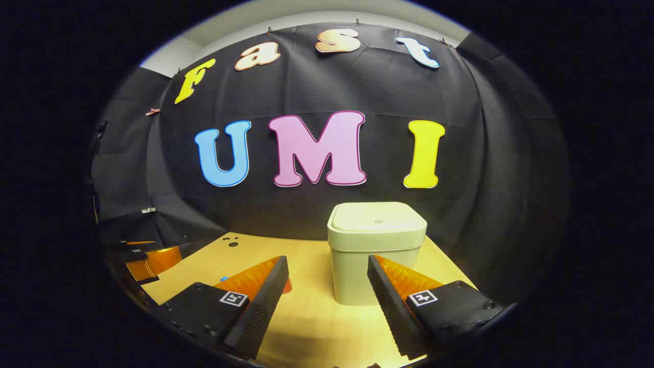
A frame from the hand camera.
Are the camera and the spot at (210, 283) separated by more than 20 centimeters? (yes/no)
Yes

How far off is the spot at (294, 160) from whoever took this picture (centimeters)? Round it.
Estimated at 59 centimeters.

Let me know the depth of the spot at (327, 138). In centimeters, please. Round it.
56 centimeters, roughly.

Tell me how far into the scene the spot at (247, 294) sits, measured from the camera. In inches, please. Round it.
Roughly 3 inches.

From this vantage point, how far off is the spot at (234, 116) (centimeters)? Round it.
53 centimeters.

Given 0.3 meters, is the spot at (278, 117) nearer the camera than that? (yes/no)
No

